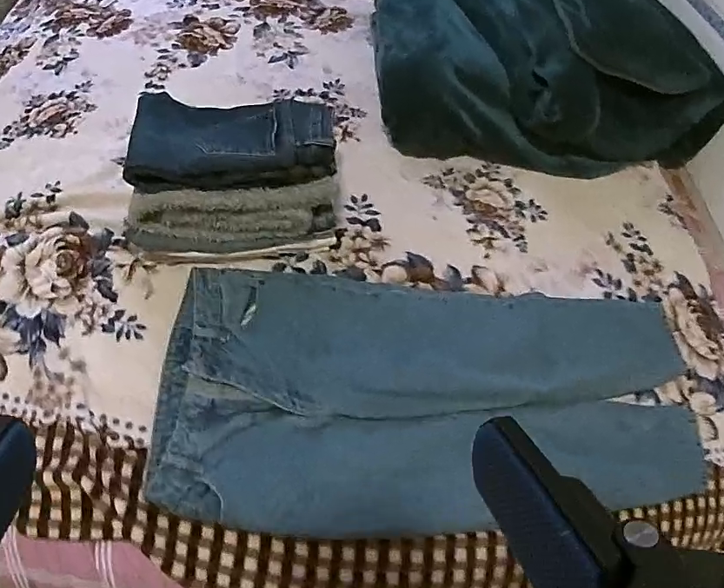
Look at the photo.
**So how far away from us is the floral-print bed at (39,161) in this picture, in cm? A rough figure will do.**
~86 centimetres

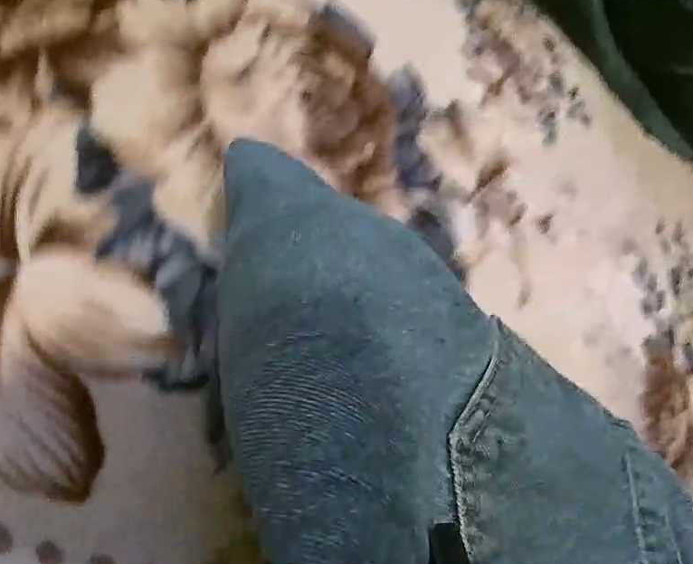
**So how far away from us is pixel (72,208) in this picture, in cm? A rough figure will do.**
~20 centimetres

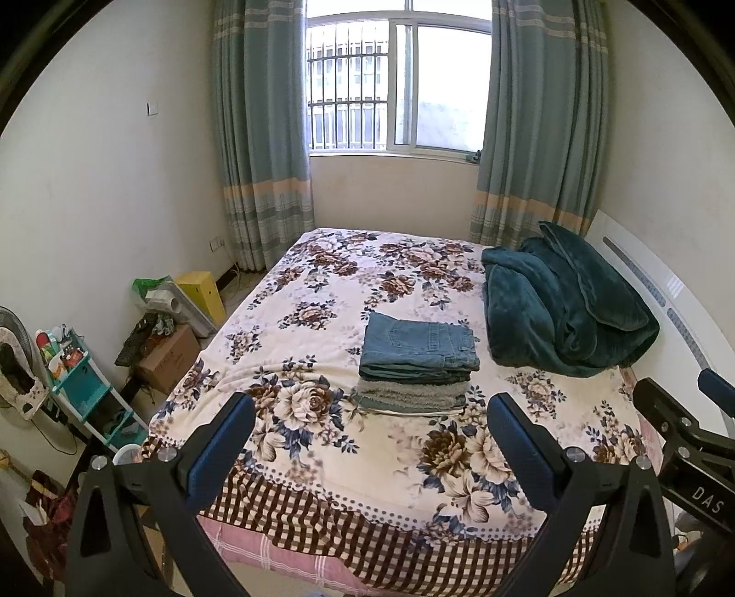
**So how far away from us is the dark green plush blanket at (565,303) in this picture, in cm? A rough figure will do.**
~88 centimetres

